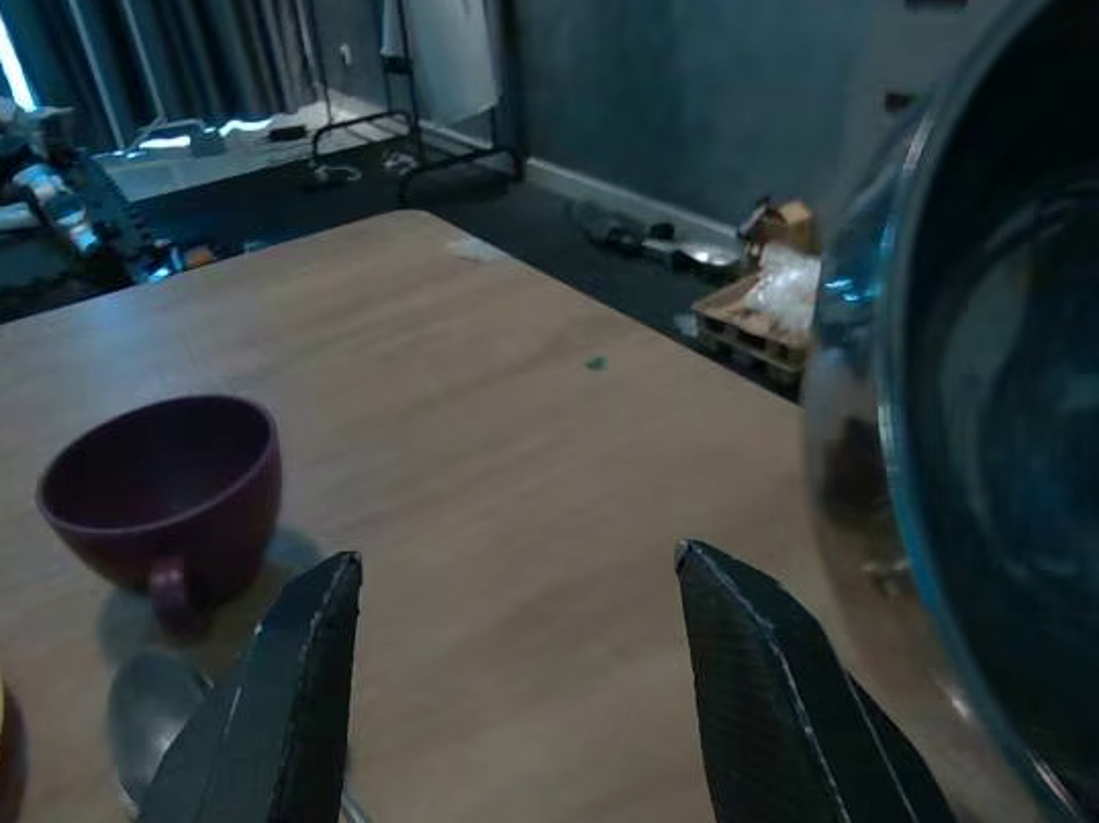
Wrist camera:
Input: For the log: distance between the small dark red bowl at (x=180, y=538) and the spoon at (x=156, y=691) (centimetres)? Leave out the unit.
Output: 5.3
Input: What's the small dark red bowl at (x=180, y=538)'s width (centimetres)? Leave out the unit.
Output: 9.3
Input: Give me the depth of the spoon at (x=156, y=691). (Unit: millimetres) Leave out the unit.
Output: 284
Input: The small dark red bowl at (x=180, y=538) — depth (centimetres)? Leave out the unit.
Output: 29.8
